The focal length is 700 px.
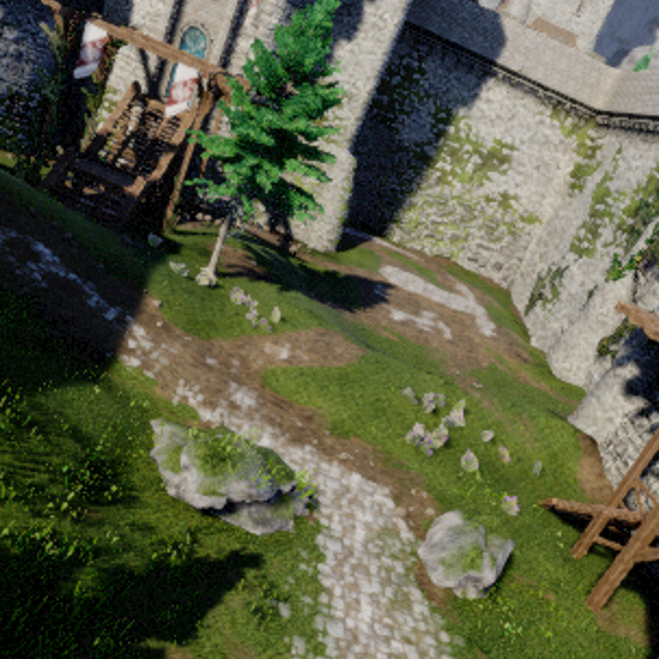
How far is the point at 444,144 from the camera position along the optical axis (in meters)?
50.1

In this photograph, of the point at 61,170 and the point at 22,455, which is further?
the point at 61,170

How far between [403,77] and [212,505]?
40.5 m

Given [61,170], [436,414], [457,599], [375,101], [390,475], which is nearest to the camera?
[457,599]

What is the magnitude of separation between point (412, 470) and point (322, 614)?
7957mm

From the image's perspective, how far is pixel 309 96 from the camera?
26.7 m

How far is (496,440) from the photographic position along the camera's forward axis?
24.9 meters

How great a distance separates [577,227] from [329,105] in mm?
24463

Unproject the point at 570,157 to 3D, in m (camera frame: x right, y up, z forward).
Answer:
(16.56, 11.60, 50.32)

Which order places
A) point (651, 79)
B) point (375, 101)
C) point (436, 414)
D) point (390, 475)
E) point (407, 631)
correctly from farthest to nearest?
point (375, 101)
point (651, 79)
point (436, 414)
point (390, 475)
point (407, 631)

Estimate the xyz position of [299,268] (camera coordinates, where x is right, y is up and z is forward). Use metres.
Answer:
(-1.65, 2.99, 36.31)

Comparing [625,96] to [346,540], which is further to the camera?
[625,96]

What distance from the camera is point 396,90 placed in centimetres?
4898

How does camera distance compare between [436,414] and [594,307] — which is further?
[594,307]

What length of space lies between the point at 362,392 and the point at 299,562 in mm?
9660

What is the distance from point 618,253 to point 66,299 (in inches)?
1194

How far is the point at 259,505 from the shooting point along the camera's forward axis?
51.3 feet

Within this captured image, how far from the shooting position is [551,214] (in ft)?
167

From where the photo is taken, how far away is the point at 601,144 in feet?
156

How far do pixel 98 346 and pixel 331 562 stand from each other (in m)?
8.96

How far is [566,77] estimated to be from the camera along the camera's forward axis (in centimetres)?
4835

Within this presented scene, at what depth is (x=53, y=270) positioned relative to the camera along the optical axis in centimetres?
2058

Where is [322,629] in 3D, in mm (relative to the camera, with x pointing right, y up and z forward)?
(-144, -5948, 13218)
